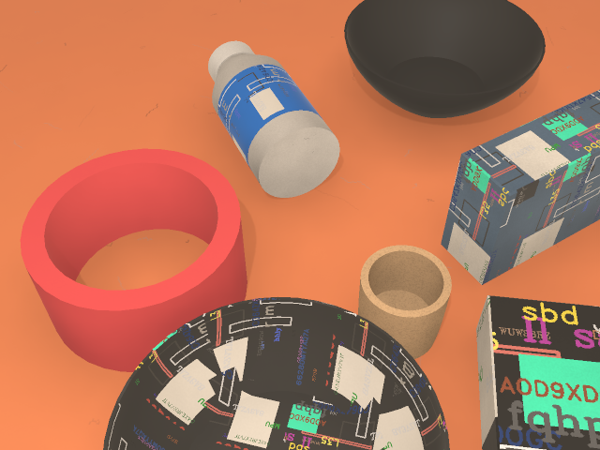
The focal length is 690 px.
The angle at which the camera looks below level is 48 deg.
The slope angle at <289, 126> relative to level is 9 deg.
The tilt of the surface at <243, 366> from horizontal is 54 deg.
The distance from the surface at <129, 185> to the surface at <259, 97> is 8.3 cm.
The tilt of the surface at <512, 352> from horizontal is 0 deg.
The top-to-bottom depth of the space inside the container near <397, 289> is 2.8 cm.
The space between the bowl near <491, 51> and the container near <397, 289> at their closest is 10.4 cm.
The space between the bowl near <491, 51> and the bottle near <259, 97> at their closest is 3.6 cm.
